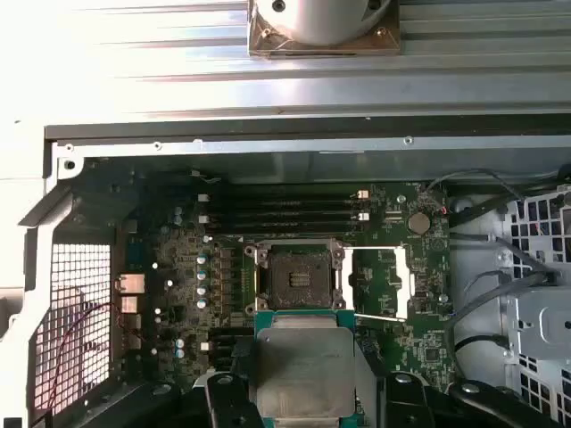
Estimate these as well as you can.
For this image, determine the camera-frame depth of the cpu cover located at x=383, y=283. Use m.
approximately 0.333 metres
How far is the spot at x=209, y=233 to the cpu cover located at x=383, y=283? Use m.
approximately 0.171 metres
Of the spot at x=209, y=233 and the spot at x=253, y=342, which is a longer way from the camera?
the spot at x=209, y=233
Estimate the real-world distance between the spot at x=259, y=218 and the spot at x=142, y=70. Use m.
approximately 0.209 metres
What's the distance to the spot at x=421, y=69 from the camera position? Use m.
approximately 0.371 metres
